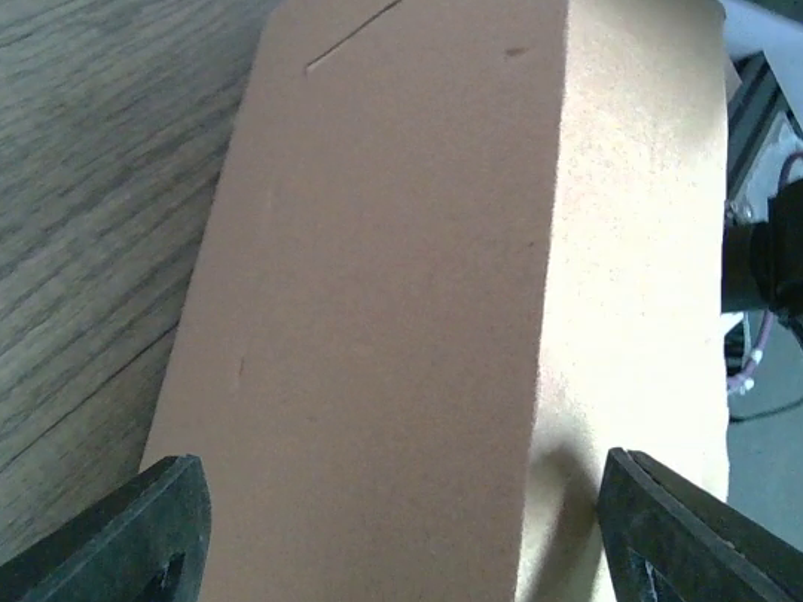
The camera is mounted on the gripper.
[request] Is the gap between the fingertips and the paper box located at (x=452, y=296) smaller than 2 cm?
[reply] Nope
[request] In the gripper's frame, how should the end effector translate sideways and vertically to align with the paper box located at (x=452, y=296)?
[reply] 0.9 cm right and 2.1 cm up
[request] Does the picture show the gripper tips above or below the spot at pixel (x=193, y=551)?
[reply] Above
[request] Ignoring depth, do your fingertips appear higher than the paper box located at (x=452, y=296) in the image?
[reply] Nope
